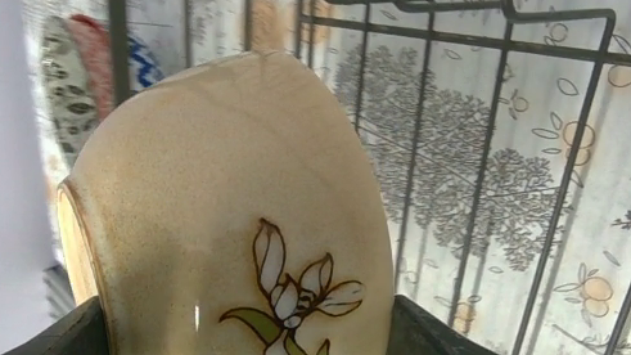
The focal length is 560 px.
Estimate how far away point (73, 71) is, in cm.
40.9
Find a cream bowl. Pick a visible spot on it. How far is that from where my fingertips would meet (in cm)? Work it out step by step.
Where the fingertips would meet: at (250, 306), depth ≈ 14.9 cm
Cream bowl: at (222, 225), depth ≈ 12.5 cm
Forward = object depth - fingertip depth = 12.5 - 14.9 = -2.4 cm
Right of the fingertips ≈ -0.6 cm
Down from the fingertips ≈ -2.1 cm
Total distance = √(forward² + right² + down²) = √((-2.4)² + (-0.6)² + (-2.1)²) = 3.2 cm
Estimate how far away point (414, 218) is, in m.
0.270
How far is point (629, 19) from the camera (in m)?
0.181
